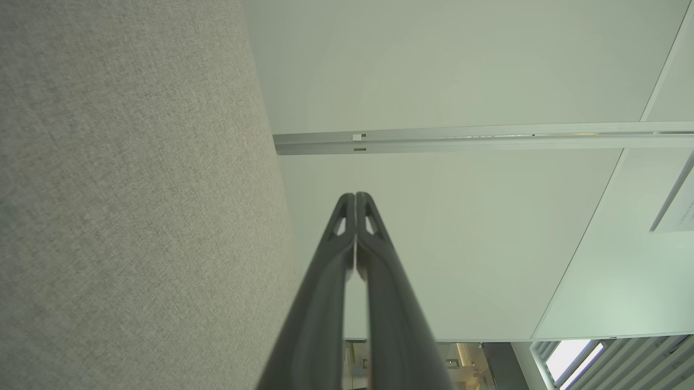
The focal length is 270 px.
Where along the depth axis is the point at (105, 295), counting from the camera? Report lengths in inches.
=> 5.6
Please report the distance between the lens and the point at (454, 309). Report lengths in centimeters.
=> 104.0
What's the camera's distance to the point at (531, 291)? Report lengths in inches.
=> 38.4
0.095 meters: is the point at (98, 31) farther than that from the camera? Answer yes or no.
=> Yes
